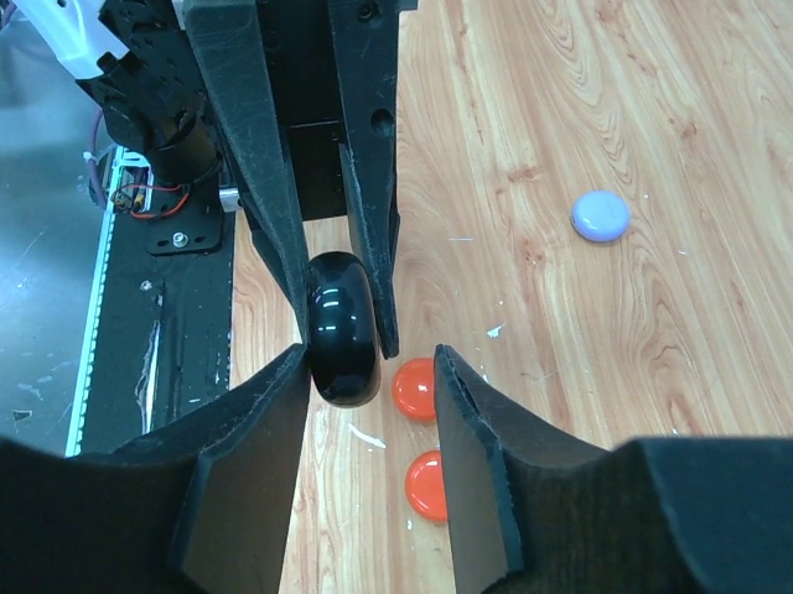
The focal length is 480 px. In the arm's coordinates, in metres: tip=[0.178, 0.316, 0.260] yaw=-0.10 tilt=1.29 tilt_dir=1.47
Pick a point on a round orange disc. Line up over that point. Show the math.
Round orange disc: pixel (425, 491)
Going straight down, the gripper lands at: (385, 450)
Gap right in the picture ≈ 0.029 m
Gap up in the picture ≈ -0.031 m
Picture right, in the arm's axes = (cos(yaw), sin(yaw)) = (cos(-0.10), sin(-0.10)) = (0.995, -0.100)
Picture up, in the arm's axes = (-sin(yaw), cos(yaw)) = (0.100, 0.995)
Move = gap right × picture right + gap up × picture up = 0.029 × (0.995, -0.100) + (-0.031) × (0.100, 0.995) = (0.026, -0.034) m
New position = tip + move = (0.178, 0.316) + (0.026, -0.034) = (0.204, 0.282) m
Length of the move = √(0.026² + (-0.034)²) = 0.043 m
Already lined up (within 0.02 m)? 0.043 ≥ 0.02, so no
